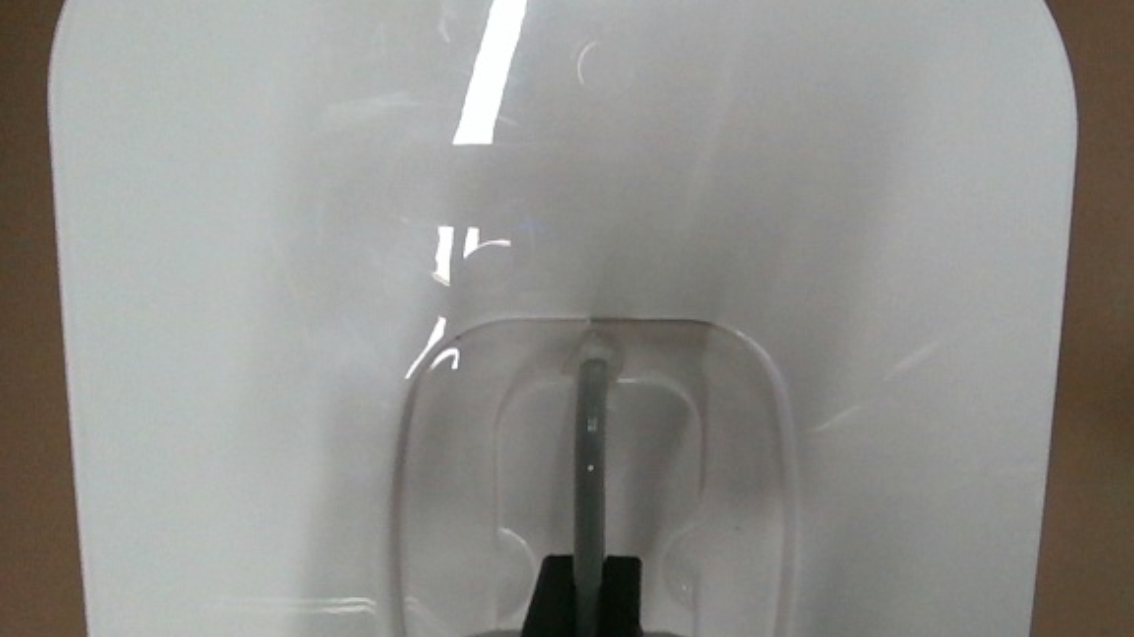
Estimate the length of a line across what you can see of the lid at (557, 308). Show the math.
Real size: about 23.2 cm
Edge pixels: (63, 306), (1062, 311)
Size in pixels = sqrt((1062 - 63)^2 + (311 - 306)^2) = 999 px
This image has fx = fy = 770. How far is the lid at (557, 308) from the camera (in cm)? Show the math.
Distance from the camera = focal length * real size / size in pixels = 770 * 23.2 / 999 = 17.9 cm
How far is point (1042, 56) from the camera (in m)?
0.173
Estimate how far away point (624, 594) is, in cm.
14.2
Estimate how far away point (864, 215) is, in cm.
18.7
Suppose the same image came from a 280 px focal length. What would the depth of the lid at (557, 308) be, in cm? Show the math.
Distance from the camera = focal length * real size / size in pixels = 280 * 23.2 / 999 = 6.5 cm
